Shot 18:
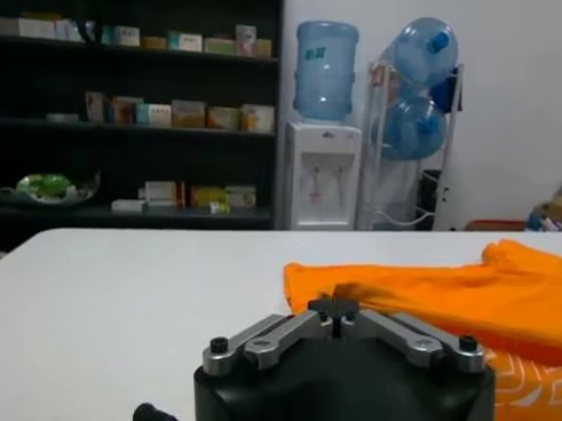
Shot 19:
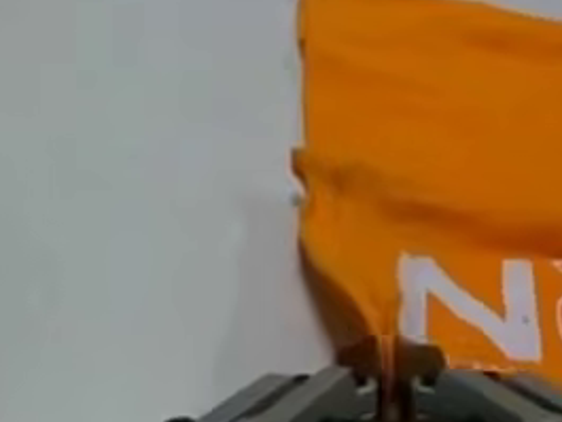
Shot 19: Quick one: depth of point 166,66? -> It's 37.0 centimeters away.
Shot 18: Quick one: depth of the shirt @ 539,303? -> It's roughly 43.7 centimeters from the lens.
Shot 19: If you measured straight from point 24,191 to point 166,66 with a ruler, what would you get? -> Approximately 11.2 centimeters.
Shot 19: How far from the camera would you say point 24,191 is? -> About 29.2 centimeters from the camera.
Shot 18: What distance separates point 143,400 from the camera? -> Roughly 30.1 centimeters from the viewpoint.
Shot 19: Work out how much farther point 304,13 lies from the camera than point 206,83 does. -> Depth difference is 5.8 centimeters.
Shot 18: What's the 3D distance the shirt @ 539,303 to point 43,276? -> Around 61.4 centimeters, point to point.
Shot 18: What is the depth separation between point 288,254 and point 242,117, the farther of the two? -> Around 121.6 centimeters, I think.
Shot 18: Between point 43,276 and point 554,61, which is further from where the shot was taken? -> Point 554,61, it's more distant.
